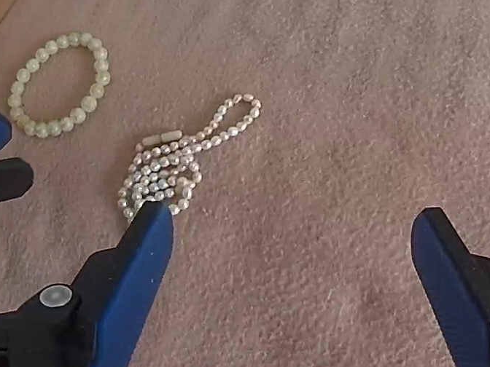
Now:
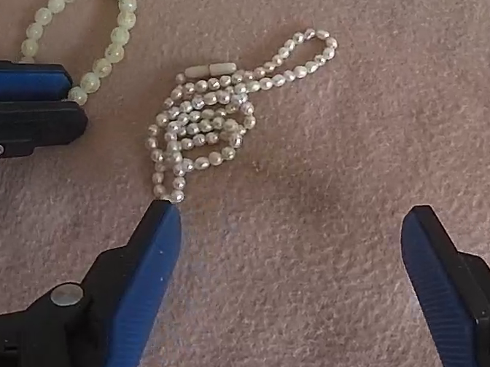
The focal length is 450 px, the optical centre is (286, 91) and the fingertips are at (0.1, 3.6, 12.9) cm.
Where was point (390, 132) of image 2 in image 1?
[310, 171]
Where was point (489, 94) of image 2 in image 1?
[394, 127]
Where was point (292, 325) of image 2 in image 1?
[250, 334]
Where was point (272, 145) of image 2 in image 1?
[216, 193]
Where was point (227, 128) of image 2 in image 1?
[179, 184]
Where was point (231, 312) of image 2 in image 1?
[200, 328]
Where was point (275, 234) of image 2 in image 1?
[227, 263]
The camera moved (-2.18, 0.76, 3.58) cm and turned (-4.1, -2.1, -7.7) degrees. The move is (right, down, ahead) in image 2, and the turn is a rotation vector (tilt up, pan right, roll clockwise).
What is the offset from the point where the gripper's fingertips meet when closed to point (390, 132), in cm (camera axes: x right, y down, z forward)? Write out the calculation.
In image 1: (310, 171)
Lens distortion: small
With the camera's turn undone = (310, 171) rotated by (4.1, 2.1, 7.7) degrees = (317, 142)
Disparity in x = 317 - 390 = -73 px
Pixels from centre = 317 - 286 = 31 px
Depth = (focal length * move right - pixels from centre * move ahead) / disparity = (450 * (-2.18) - 31 * 3.58) / (-73) = (-981 - 110.98) / (-73) = -1091.98 / (-73) = 15.0 cm
Right of the camera = (x - centre x) * depth / focal length = (390 - 286) * 15.0 / 450 = 3.5 cm
Down from the camera = (y - centre y) * depth / focal length = (132 - 91) * 15.0 / 450 = 1.4 cm
Offset = (right, down, depth) - fingertips = (3.5, 1.4, 15.0) - (0.1, 3.6, 12.9) = (3.4, -2.2, 2.1) cm
Between the fingers? no
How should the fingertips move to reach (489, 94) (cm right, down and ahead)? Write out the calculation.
In image 1: (394, 127)
Lens distortion: too large to triangulate
Depth ≈ 15.0 cm
Right of the camera ≈ 7.3 cm
Down from the camera ≈ 0.1 cm
Offset = (right, down, depth) - fingertips = (7.3, 0.1, 15.0) - (0.1, 3.6, 12.9) = (7.2, -3.5, 2.1) cm
Between the fingers? no
